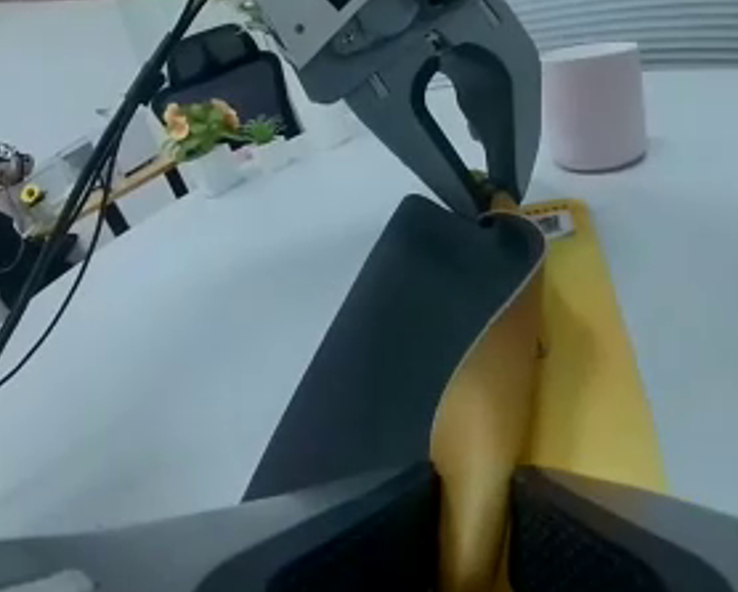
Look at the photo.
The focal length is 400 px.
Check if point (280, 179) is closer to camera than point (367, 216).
nope

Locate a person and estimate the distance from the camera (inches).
I can't answer that: there isn't a person in the photo.

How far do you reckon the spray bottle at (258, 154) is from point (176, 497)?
I'd need a view that shows the spray bottle, and this one doesn't.

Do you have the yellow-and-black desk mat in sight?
yep

